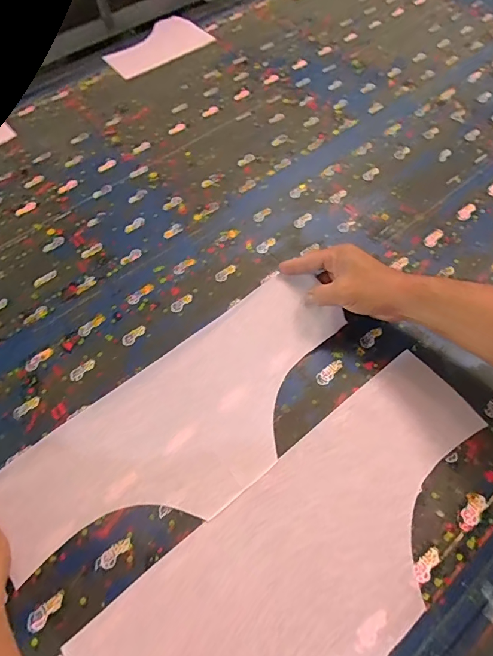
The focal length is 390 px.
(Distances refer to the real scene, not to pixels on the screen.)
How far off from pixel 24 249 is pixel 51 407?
0.898 ft

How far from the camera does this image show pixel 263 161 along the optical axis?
2.213 feet

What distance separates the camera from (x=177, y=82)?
0.810 metres

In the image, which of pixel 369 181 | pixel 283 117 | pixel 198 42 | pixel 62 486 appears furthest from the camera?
pixel 198 42

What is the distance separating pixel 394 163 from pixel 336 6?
53.2 centimetres

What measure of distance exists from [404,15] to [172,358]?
985mm

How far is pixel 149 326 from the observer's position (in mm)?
521

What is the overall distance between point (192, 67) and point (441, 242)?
2.113 feet

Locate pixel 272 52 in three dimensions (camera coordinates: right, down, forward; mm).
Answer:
(56, -598, 845)

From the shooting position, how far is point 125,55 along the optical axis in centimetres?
87.7

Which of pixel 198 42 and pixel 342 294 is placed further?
pixel 198 42

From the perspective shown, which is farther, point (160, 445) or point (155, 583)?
point (160, 445)

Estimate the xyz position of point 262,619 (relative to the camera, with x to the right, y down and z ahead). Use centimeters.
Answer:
(1.5, 27.0, 36.0)

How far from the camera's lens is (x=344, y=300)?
0.449 meters

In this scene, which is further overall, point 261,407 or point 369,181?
point 369,181

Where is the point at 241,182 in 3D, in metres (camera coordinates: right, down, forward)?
(-0.008, -0.243, 0.649)

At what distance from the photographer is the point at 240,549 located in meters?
0.382

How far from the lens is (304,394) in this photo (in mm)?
465

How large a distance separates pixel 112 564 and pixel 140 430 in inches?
5.27

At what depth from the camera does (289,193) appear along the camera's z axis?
63.0cm

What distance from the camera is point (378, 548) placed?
38.7 cm

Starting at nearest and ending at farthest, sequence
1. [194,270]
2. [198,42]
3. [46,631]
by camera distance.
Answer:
1. [46,631]
2. [194,270]
3. [198,42]

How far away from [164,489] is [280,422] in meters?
0.147
